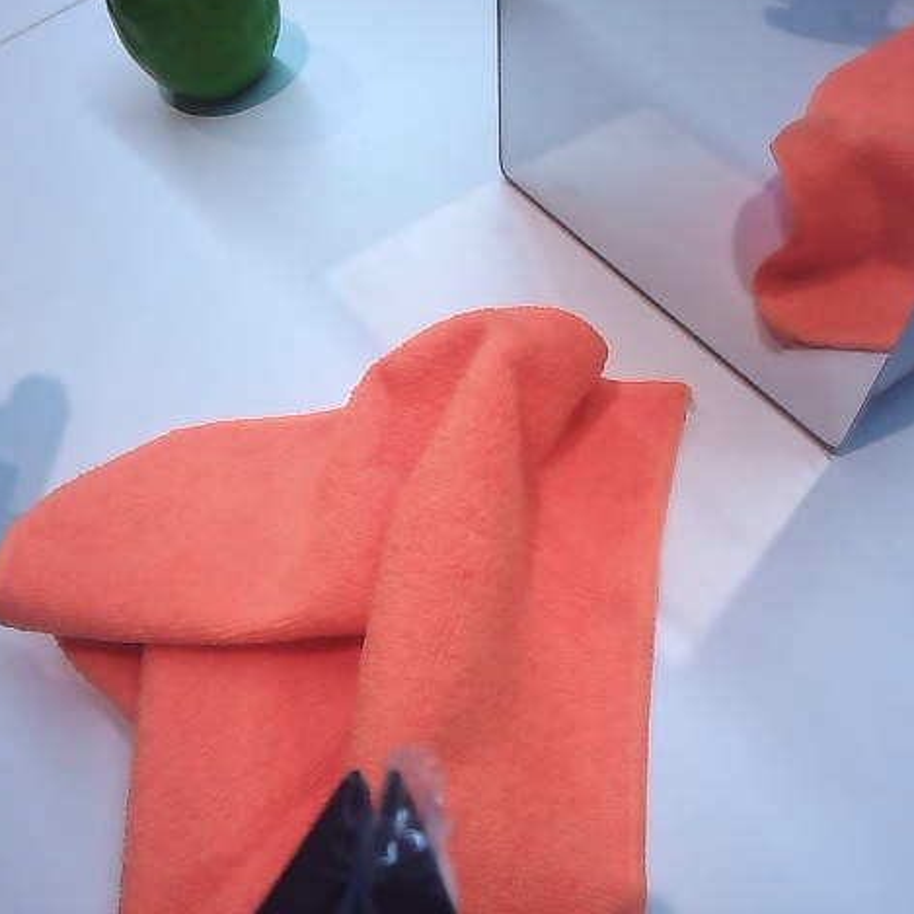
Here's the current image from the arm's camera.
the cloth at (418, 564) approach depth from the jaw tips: 13.9 centimetres
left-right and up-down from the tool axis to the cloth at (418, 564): left by 0.7 centimetres / down by 8.3 centimetres
